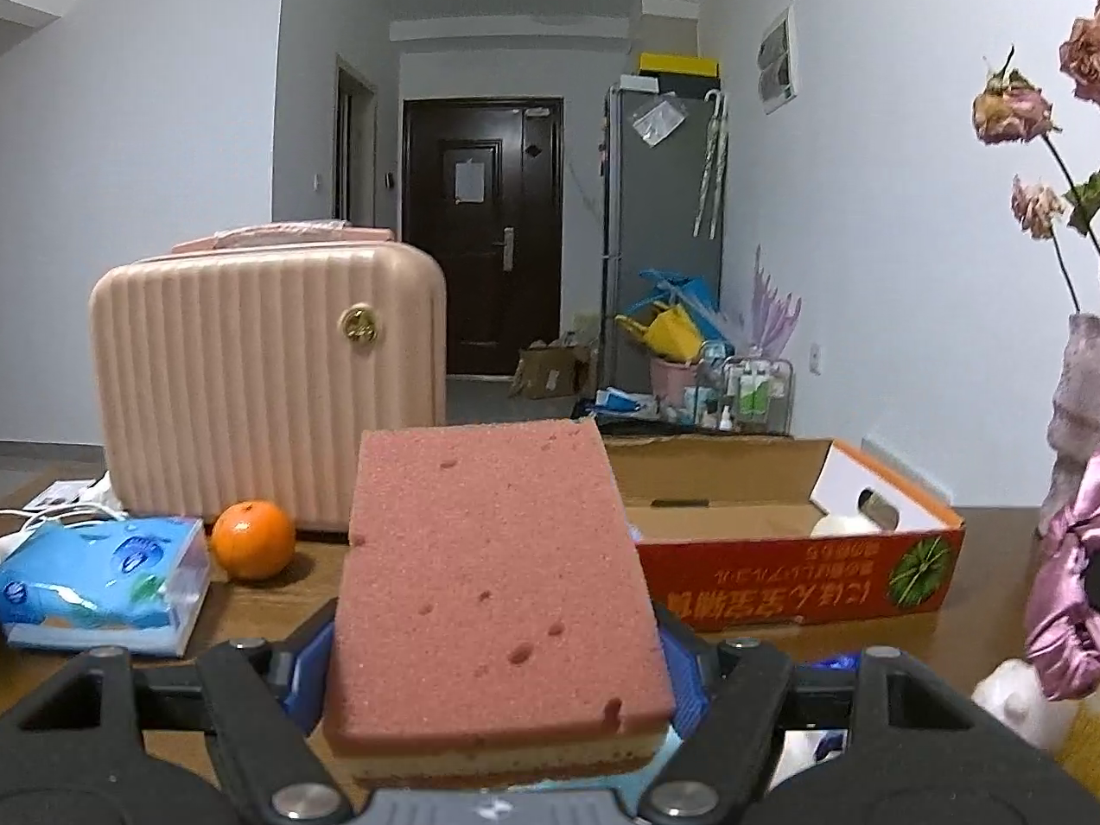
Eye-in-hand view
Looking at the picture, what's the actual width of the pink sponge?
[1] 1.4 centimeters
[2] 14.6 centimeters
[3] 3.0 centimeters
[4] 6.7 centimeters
4

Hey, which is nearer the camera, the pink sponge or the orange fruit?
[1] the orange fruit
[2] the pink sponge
2

